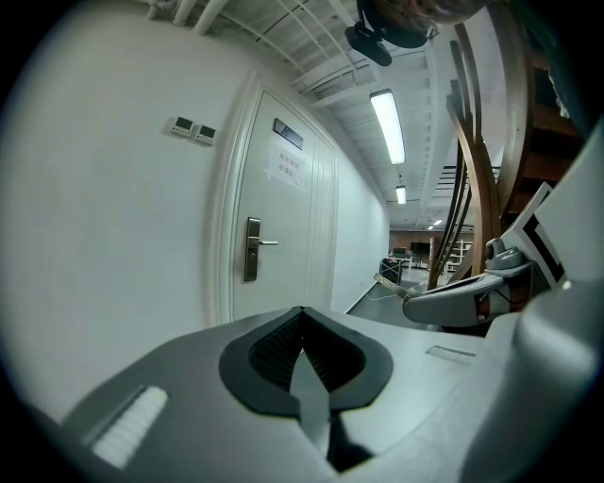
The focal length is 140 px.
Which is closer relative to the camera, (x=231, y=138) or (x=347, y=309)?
(x=231, y=138)

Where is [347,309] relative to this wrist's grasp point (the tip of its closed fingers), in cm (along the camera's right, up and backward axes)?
(64.3, -94.4, -173.1)

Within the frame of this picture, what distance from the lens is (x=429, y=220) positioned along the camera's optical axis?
3.50m

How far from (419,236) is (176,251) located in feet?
17.61

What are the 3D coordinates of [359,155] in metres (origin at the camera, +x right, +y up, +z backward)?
(0.924, 1.359, -2.009)

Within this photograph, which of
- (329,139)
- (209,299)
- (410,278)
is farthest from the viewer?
(410,278)

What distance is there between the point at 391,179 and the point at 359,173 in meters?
1.37

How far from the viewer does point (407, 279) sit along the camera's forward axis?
135.69 inches

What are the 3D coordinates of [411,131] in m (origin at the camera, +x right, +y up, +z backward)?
(1.435, 1.419, -1.324)

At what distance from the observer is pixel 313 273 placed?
1150mm

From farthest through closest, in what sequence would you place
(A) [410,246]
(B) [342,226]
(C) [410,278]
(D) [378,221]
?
(A) [410,246] → (C) [410,278] → (D) [378,221] → (B) [342,226]

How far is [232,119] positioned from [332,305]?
68.76 inches

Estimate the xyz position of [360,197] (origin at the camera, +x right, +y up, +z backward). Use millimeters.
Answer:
(870, 625, -1992)

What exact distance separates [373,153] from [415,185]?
168.4cm

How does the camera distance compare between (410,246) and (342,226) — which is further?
(410,246)

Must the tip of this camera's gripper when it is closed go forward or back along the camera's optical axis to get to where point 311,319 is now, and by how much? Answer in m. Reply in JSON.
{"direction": "back", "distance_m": 0.020}

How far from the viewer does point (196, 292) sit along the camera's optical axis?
0.50m

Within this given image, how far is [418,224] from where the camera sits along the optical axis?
366.9 centimetres

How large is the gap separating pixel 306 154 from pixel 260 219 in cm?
66.2

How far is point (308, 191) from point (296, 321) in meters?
1.04

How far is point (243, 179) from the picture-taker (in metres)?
0.65

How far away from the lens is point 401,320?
5.481 ft

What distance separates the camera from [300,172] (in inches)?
38.15

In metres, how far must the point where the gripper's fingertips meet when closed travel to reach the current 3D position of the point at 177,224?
0.59

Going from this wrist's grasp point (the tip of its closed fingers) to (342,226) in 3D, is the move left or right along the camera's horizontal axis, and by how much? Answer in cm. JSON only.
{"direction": "right", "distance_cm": 43.9}

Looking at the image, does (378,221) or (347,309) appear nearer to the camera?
(347,309)

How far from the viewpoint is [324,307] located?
1.31 m
